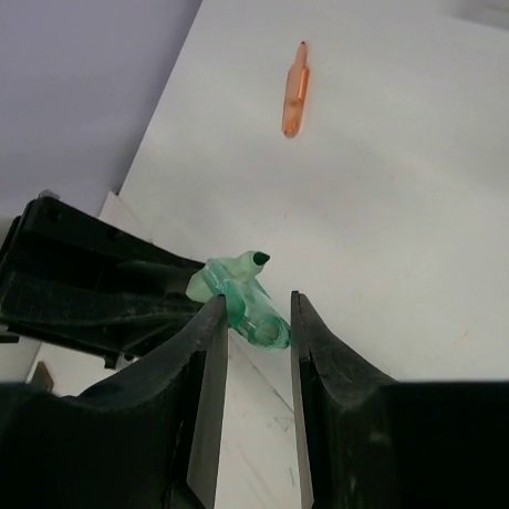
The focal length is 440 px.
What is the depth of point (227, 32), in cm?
63.9
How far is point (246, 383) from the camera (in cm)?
50.9
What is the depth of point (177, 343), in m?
0.099
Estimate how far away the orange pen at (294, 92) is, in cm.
54.5
